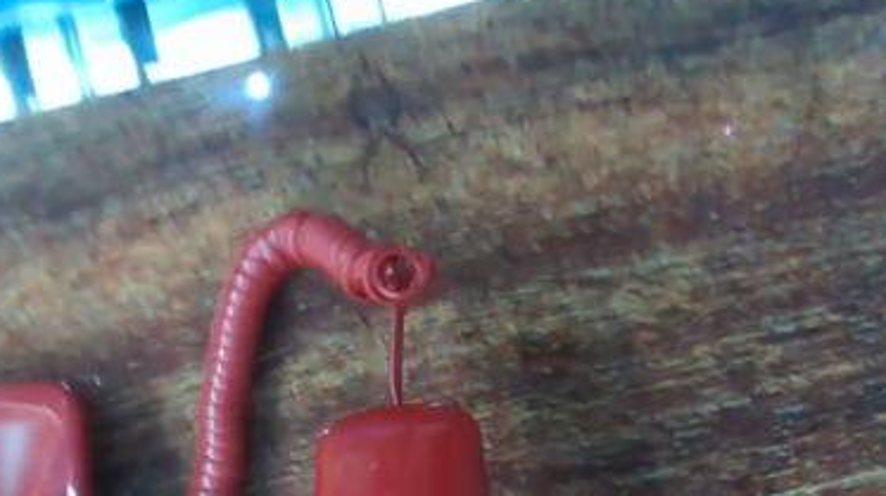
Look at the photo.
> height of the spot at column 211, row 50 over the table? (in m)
0.000
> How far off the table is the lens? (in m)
0.339
